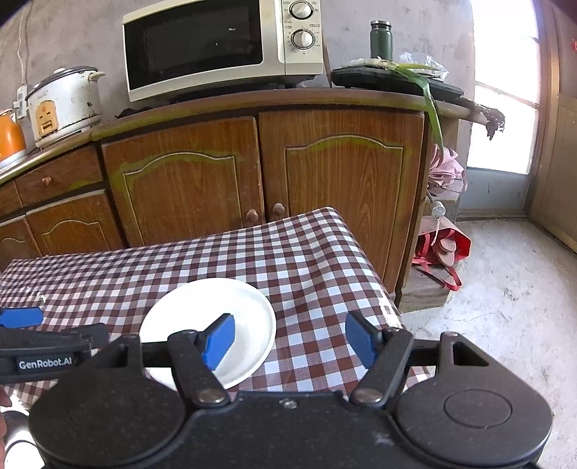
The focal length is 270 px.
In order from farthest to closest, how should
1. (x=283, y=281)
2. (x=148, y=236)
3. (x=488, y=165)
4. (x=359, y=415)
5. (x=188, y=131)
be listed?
(x=488, y=165)
(x=148, y=236)
(x=188, y=131)
(x=283, y=281)
(x=359, y=415)

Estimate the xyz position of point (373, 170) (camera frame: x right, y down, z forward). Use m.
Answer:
(0.186, -0.182, 0.559)

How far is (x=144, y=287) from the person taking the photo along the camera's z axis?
14.75 inches

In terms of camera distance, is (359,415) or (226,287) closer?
(359,415)

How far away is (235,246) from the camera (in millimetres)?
465

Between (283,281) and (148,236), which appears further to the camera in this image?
(148,236)

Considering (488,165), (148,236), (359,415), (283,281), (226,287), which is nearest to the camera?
(359,415)

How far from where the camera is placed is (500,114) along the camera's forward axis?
430 mm

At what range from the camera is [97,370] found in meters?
0.06

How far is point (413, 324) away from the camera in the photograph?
817 mm

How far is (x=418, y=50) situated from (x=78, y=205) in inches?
51.42

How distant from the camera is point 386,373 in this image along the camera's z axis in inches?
2.52

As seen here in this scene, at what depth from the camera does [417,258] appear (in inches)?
35.26

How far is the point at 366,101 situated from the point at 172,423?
0.57 m

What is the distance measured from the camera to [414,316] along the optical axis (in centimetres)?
84.8

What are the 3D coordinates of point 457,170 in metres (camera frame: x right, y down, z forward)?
(0.537, -0.264, 0.706)

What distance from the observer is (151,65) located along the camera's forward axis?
17.38 inches

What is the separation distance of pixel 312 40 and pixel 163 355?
24.24 inches

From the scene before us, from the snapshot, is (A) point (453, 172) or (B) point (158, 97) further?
(A) point (453, 172)

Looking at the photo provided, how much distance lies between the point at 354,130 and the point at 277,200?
0.23 meters

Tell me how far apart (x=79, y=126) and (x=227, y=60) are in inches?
20.51

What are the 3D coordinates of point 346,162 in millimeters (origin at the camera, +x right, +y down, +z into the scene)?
(122, -194, 545)

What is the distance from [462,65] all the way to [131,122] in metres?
1.27
